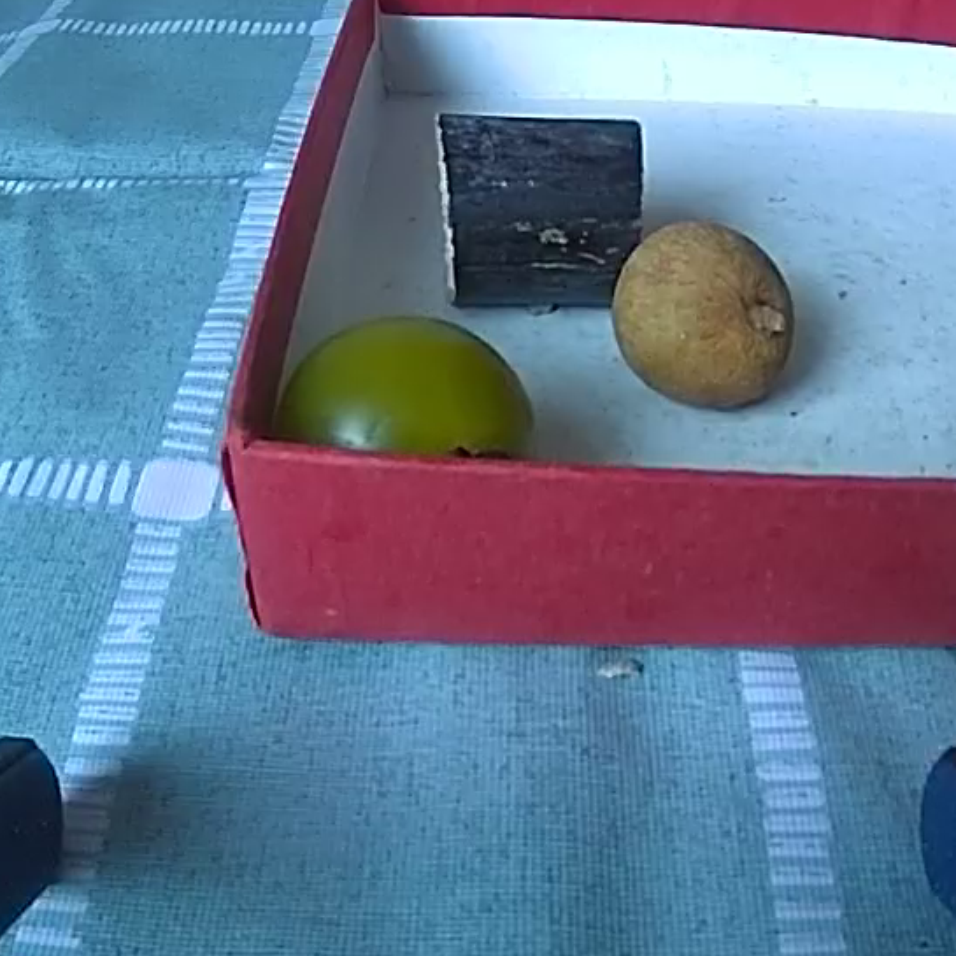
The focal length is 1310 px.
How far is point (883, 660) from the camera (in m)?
0.176
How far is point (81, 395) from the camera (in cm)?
22.3
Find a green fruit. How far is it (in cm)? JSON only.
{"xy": [390, 388], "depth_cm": 16.8}
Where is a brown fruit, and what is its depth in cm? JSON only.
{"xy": [702, 316], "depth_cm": 20.1}
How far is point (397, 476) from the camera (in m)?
0.154
